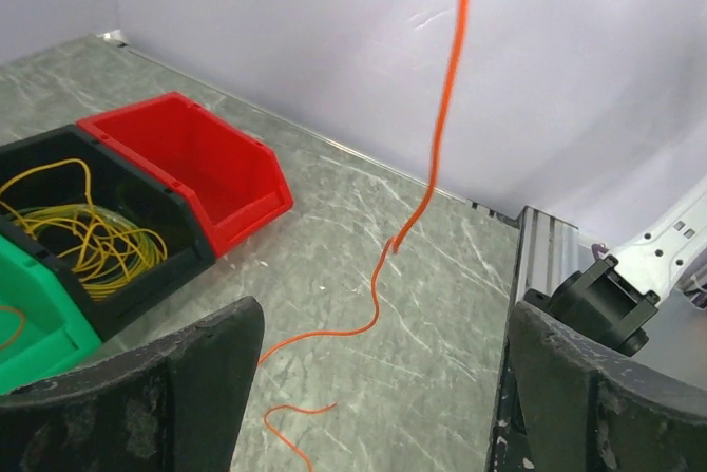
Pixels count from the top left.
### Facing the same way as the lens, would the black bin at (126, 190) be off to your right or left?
left

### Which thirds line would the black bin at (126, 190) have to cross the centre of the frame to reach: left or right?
right

